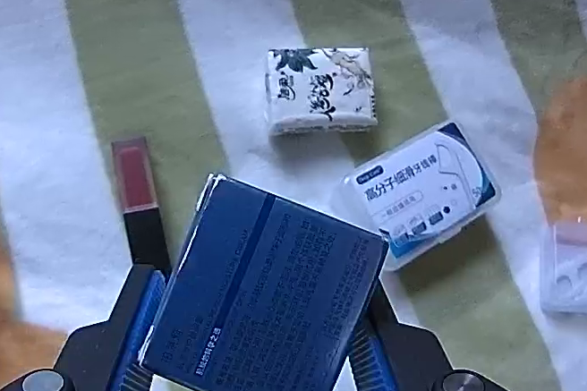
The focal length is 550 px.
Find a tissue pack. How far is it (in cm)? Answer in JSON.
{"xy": [324, 90], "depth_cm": 31.7}
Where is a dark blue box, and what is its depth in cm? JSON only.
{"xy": [266, 301], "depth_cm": 9.8}
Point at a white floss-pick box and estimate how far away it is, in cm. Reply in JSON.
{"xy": [423, 192], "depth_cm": 28.3}
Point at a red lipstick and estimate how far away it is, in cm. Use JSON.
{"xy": [135, 185], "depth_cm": 30.4}
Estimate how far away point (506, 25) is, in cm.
34.8
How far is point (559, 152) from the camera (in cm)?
32.0
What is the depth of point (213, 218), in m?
0.099
